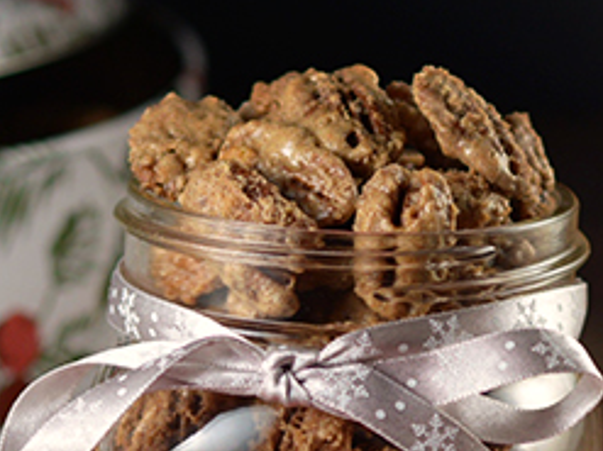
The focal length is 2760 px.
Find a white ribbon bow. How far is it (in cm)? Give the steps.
Pixel: (355, 383)
Edges: (32, 383), (574, 422)
Size in the image = √((574 - 32)² + (422 - 383)²) = 543 px
Physical size ≈ 8.8 cm
Distance = focal length · physical size / size in the image = 2760 · 8.8 / 543 = 44.7 cm
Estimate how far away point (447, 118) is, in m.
0.444
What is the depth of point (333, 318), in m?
0.448
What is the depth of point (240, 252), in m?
0.443
